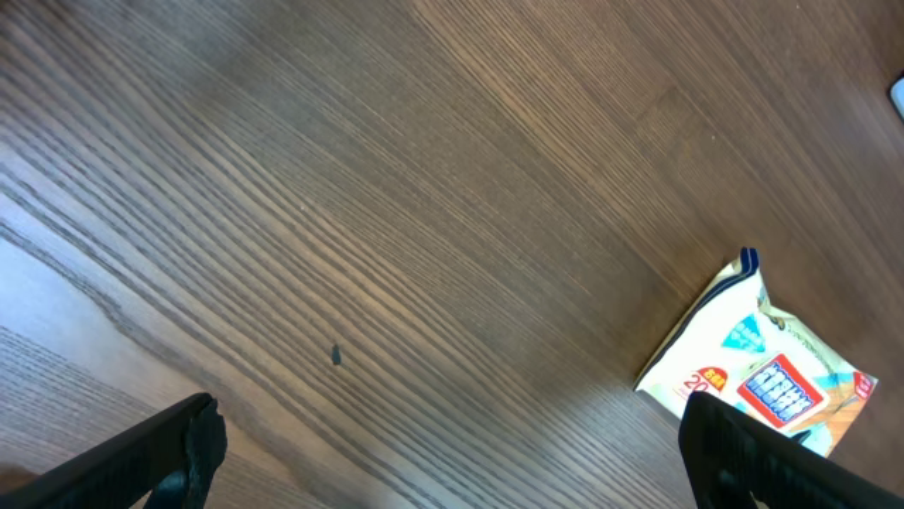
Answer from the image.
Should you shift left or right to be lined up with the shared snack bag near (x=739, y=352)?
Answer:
Right.
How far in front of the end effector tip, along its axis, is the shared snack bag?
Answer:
20 cm.
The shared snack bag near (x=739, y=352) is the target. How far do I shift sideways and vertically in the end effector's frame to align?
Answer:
Right 22 cm and down 14 cm.
